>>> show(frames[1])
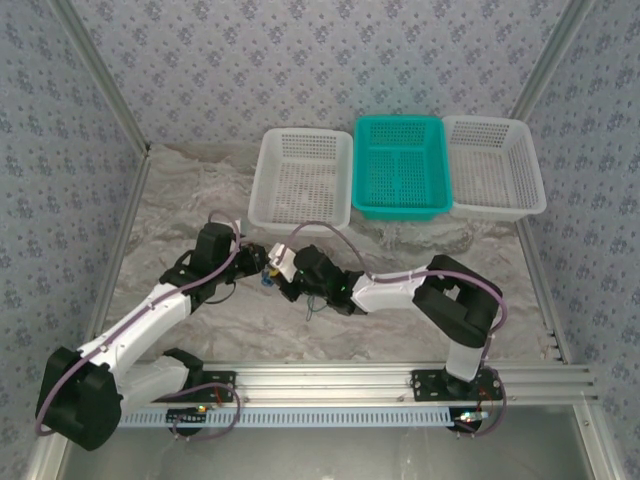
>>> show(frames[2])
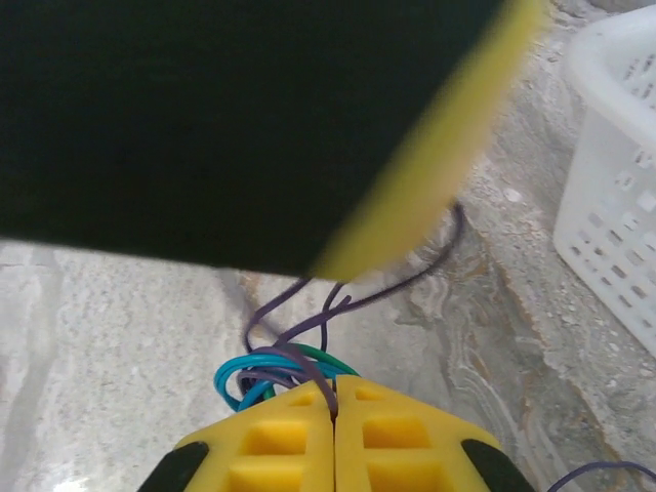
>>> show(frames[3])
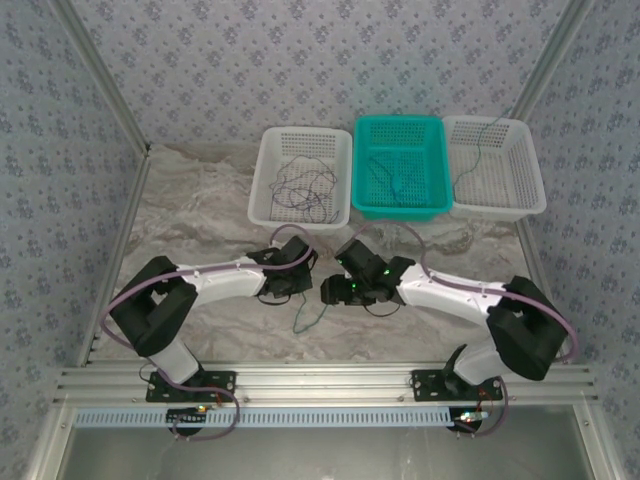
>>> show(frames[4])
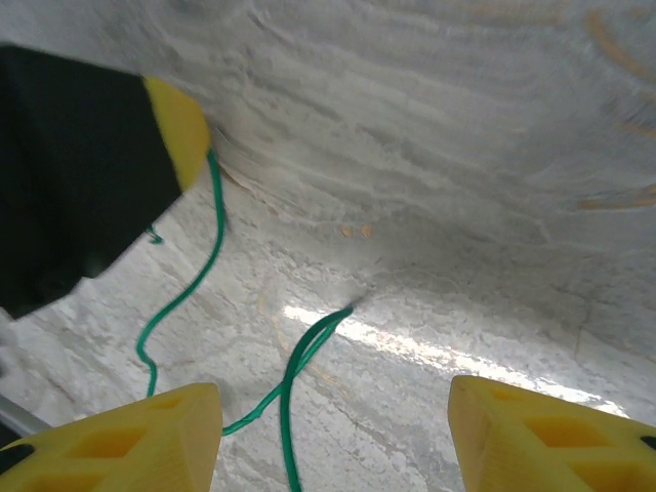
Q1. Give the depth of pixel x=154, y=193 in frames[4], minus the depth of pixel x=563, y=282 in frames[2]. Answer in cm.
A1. -9.4

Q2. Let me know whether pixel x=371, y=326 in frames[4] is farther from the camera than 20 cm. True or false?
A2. False

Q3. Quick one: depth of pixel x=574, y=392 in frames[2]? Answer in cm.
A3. 17.8

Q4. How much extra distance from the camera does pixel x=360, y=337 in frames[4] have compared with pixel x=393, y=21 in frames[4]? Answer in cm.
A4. 2.3

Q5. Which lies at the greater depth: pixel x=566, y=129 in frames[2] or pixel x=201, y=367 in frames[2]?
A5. pixel x=566, y=129 in frames[2]

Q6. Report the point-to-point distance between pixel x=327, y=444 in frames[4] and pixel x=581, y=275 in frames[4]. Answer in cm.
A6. 11.3

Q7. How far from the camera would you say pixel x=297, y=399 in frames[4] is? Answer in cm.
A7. 16.5

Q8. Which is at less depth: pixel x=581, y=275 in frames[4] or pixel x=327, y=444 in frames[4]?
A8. pixel x=581, y=275 in frames[4]

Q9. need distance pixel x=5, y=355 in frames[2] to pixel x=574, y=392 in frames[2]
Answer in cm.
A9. 25.6

